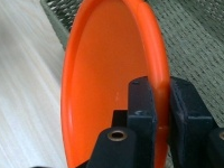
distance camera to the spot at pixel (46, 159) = 14.8 in
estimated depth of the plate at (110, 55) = 7.7 in
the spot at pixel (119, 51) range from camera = 7.3 in
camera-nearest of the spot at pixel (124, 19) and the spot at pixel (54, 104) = The spot at pixel (124, 19)
